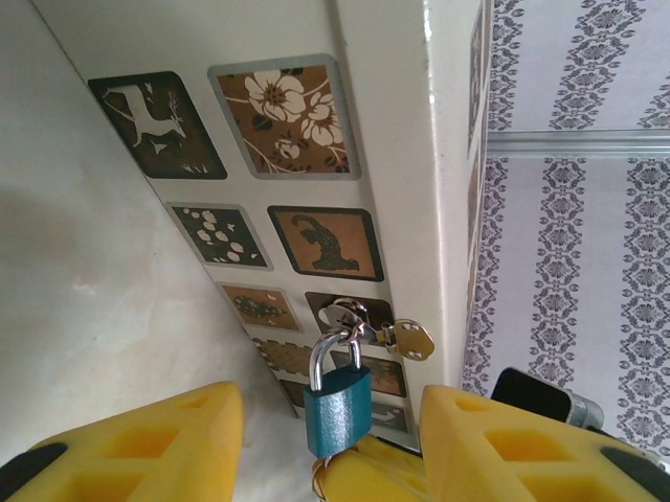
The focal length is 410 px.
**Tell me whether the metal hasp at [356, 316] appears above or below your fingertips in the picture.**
above

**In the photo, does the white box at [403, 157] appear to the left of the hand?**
no

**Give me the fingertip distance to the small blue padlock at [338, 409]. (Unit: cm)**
4.4 centimeters

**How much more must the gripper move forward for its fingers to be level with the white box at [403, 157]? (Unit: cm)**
1.3 centimeters

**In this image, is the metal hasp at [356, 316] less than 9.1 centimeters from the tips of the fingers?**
yes

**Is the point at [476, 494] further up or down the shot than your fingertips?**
down

